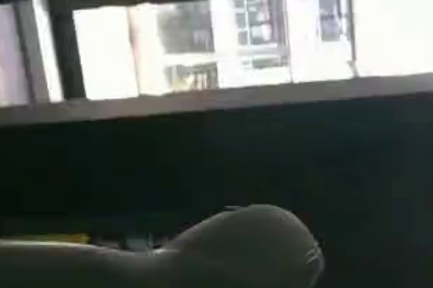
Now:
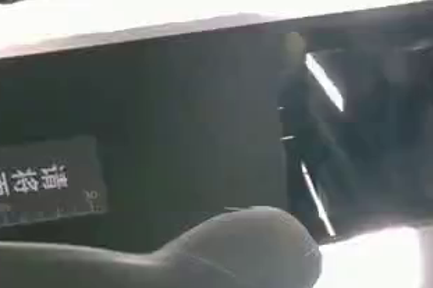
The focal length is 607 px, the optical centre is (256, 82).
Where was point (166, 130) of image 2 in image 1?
[335, 208]
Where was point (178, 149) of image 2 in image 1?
[348, 231]
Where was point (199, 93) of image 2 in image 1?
[379, 168]
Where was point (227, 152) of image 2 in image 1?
[405, 238]
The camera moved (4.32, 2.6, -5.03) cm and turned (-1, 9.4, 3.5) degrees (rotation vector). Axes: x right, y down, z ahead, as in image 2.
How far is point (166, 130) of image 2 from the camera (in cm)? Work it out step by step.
Same point in image 1: (335, 208)
Lens distortion: small
With the camera's turn undone = (335, 208) rotated by (1, -9.4, -3.5) degrees = (242, 194)
Shift in x = 242 - 166 = 76 px
Pixels from centre = 242 - 256 = -14 px
Depth = (focal length · move right - pixels from centre · move ahead) / shift = (607 · 4.32 - (-14) · (-5.03)) / 76 = (2622.24 - 70.42) / 76 = 2551.82 / 76 = 33.6 cm
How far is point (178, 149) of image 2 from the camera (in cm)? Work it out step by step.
Same point in image 1: (348, 231)
Lens distortion: small
With the camera's turn undone = (348, 231) rotated by (1, -9.4, -3.5) degrees = (256, 215)
Shift in x = 256 - 178 = 78 px
Pixels from centre = 256 - 256 = 0 px
Depth = (focal length · move right - pixels from centre · move ahead) / shift = (607 · 4.32 - 0 · (-5.03)) / 78 = (2622.24 - 0) / 78 = 2622.24 / 78 = 33.6 cm
